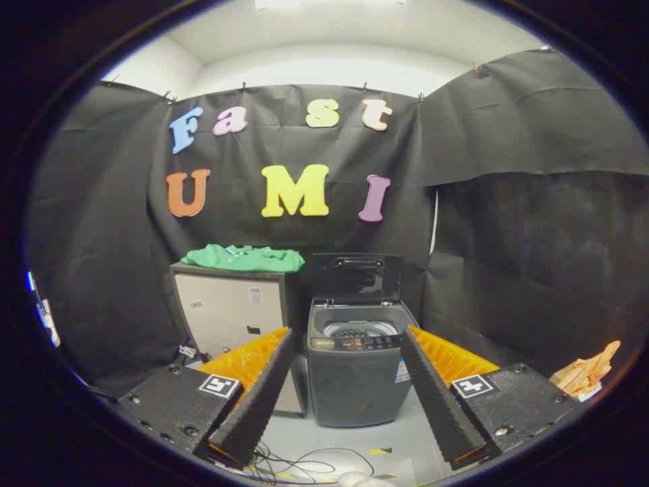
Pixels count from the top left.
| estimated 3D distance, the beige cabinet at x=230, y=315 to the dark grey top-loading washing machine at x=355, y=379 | 18.3in. |
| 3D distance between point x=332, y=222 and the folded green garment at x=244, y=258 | 25.5in. |
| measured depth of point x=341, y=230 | 47.2in. |
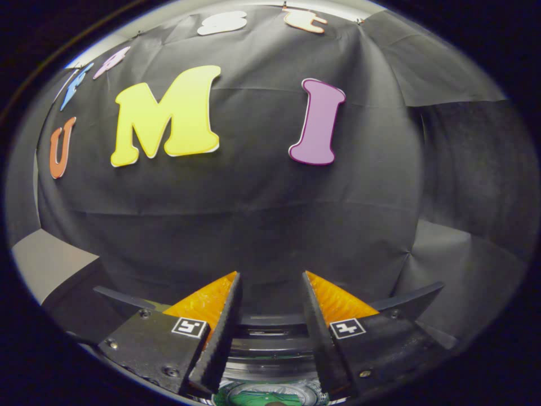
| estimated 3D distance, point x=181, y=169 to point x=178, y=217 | 6.3in. |
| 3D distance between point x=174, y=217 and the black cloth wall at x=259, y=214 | 10.0in. |
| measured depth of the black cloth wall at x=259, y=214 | 20.6in. |
